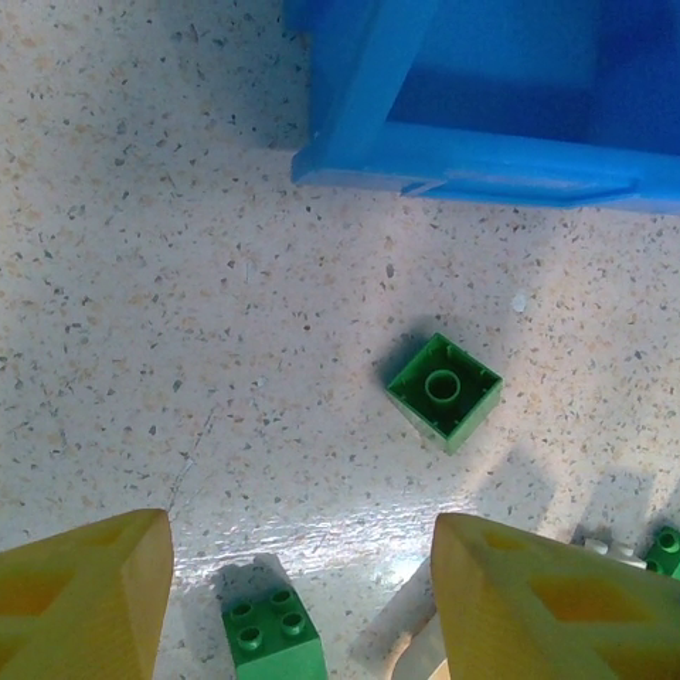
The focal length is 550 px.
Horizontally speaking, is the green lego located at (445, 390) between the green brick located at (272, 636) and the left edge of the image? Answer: No.
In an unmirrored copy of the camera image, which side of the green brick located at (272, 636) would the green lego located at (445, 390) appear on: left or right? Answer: Right.
